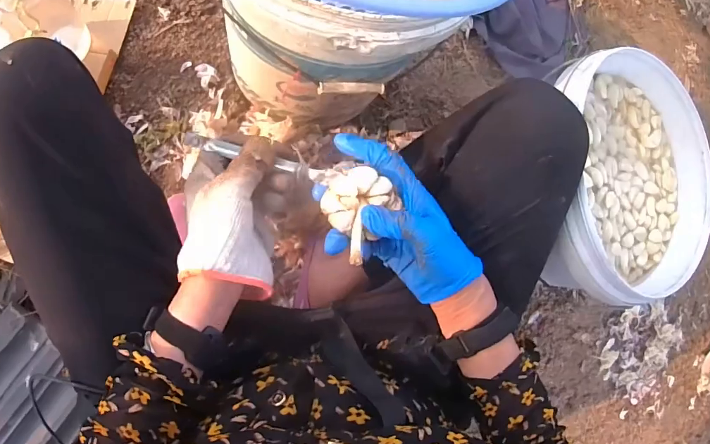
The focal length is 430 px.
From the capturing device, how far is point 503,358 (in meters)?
0.358

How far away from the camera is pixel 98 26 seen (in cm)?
61.1

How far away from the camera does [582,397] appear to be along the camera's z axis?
2.762 feet

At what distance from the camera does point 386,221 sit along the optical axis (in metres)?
0.328

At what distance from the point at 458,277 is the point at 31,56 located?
37.4 cm

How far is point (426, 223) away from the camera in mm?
339

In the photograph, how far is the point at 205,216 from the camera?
0.326 metres

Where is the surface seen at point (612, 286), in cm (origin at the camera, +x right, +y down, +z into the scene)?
(28.4, 8.1, 41.2)

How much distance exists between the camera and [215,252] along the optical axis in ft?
1.040

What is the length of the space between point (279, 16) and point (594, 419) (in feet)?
3.484

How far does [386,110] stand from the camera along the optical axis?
0.735m

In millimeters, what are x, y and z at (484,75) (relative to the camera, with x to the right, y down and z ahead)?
(263, -279, 796)

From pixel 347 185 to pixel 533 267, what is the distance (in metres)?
0.189

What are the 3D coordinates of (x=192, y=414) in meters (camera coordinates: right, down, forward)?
(-0.128, 0.166, 0.317)

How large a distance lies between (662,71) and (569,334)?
552 mm

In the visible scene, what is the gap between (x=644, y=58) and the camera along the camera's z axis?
1.565ft

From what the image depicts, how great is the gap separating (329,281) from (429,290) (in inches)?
9.88
